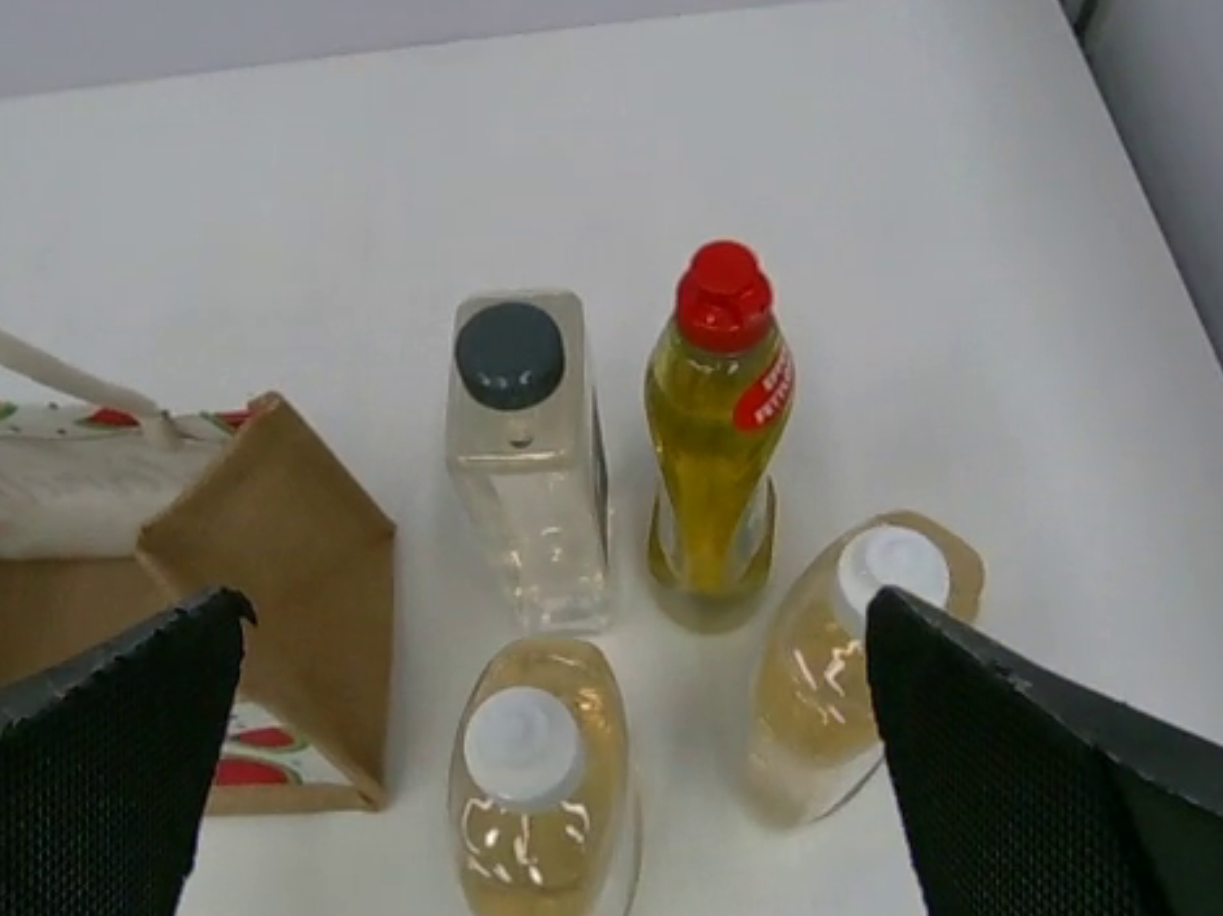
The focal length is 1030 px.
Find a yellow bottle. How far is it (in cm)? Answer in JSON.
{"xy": [721, 366], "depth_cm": 32.3}
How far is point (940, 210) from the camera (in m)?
0.571
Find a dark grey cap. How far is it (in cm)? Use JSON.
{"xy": [512, 361], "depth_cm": 32.7}
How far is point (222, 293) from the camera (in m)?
0.593
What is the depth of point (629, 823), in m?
0.332
